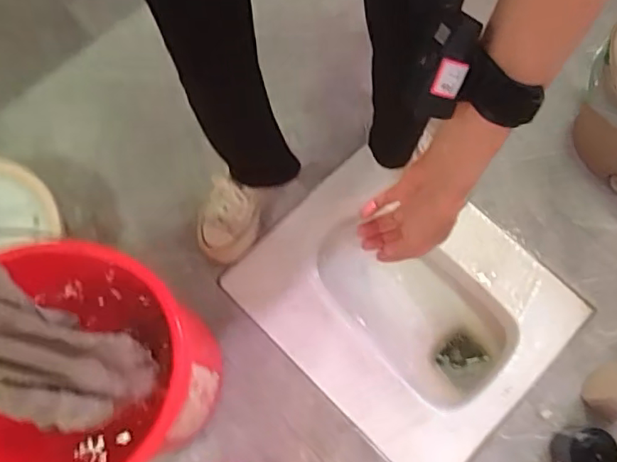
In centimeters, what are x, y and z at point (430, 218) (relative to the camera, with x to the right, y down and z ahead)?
(10.0, -1.1, 44.0)

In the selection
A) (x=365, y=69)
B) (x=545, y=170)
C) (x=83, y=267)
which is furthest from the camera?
(x=365, y=69)

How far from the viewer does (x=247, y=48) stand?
26.94 inches

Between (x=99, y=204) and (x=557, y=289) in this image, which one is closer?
(x=557, y=289)

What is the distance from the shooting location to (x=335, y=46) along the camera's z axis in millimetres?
1155

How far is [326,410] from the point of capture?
94.7 centimetres

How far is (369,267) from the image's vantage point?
1.09 metres

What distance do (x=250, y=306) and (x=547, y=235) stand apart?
55.2 centimetres

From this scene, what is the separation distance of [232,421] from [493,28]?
2.649 ft

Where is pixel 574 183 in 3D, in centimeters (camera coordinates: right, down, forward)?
(50.4, -9.1, 97.4)

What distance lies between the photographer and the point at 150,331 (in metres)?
0.89

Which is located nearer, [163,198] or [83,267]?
[83,267]

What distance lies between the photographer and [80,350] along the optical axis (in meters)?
0.59

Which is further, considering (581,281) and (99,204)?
(99,204)

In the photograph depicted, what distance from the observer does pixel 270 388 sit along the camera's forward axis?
986 millimetres

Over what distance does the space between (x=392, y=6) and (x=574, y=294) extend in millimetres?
624

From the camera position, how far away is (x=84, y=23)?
1207 millimetres

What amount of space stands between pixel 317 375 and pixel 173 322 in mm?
329

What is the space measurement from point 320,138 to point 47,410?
27.59 inches

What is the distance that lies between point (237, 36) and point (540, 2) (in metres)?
0.41

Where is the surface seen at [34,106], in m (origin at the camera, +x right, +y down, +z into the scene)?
(-0.510, -0.245, 1.224)

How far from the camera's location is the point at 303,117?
114.1 cm

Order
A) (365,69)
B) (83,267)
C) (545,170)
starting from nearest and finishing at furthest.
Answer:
1. (83,267)
2. (545,170)
3. (365,69)
